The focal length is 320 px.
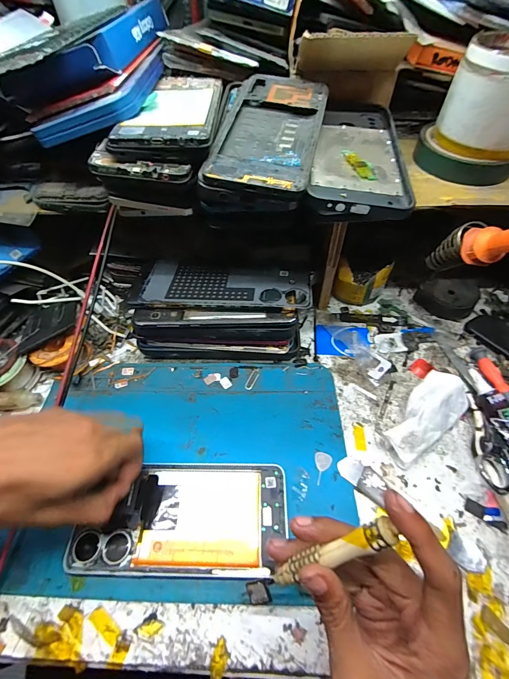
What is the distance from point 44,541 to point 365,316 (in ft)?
1.24

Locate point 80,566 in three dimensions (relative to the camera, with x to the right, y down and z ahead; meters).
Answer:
(-0.129, 0.167, 0.245)

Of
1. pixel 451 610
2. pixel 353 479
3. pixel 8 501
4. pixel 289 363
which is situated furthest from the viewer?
pixel 289 363

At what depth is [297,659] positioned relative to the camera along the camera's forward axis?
0.22 metres

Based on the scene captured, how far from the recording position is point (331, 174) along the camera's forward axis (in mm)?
248

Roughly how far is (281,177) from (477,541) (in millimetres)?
309

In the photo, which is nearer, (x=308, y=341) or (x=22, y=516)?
(x=22, y=516)

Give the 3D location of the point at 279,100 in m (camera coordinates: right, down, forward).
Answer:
(0.021, -0.204, 0.268)

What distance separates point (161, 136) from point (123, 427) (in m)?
0.21

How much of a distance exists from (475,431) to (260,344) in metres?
0.21

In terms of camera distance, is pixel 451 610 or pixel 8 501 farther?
pixel 8 501

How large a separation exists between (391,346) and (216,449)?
0.22 m

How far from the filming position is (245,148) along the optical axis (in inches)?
9.66

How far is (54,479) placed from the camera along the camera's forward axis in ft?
0.65

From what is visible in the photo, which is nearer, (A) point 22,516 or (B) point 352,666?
(B) point 352,666

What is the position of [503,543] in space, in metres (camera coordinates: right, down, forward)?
(0.190, 0.155, 0.261)

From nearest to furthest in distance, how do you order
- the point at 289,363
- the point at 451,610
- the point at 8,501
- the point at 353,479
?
1. the point at 451,610
2. the point at 8,501
3. the point at 353,479
4. the point at 289,363

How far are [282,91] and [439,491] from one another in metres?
0.37

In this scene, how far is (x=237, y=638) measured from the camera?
228 millimetres

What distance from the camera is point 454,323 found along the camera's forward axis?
15.33 inches

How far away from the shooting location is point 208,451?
0.30 meters

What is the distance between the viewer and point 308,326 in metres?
0.39

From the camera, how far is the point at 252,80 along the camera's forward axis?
28.6cm
